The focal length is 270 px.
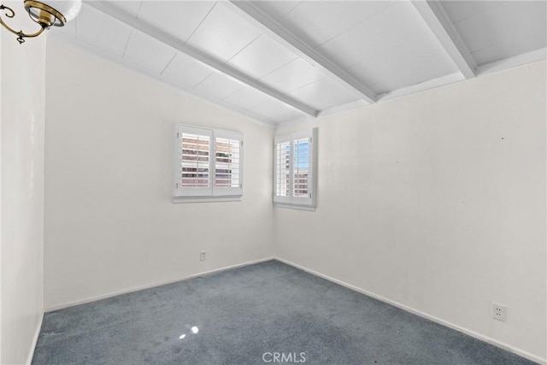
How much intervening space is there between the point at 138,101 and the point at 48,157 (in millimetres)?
1008

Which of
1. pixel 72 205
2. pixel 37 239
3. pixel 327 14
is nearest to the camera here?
pixel 327 14

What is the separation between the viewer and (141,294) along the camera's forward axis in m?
2.85

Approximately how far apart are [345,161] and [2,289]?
2.91 m

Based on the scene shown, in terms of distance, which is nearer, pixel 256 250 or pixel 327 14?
pixel 327 14

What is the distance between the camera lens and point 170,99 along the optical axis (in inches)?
124

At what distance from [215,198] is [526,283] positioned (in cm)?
308

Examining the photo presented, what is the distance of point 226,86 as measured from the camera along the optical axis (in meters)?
3.05

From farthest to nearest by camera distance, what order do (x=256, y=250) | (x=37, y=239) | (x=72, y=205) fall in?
(x=256, y=250)
(x=72, y=205)
(x=37, y=239)

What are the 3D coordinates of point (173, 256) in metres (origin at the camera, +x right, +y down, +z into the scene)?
(-1.20, 0.89, 3.20)

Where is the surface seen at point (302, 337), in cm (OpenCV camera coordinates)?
(23, 122, 210)

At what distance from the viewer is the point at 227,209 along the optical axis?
3672mm

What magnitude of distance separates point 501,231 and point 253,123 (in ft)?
9.96

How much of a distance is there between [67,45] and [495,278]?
13.7 feet

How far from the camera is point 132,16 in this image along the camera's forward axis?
2.08 meters

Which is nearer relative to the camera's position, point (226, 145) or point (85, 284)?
point (85, 284)

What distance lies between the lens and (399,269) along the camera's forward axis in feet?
8.54

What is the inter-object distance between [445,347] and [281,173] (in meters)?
2.66

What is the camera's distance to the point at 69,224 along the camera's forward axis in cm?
256

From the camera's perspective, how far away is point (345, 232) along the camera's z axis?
3129mm

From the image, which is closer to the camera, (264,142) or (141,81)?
(141,81)

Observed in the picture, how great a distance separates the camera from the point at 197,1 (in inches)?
71.9

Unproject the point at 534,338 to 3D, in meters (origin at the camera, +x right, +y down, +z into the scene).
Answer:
(1.80, 1.08, 1.84)
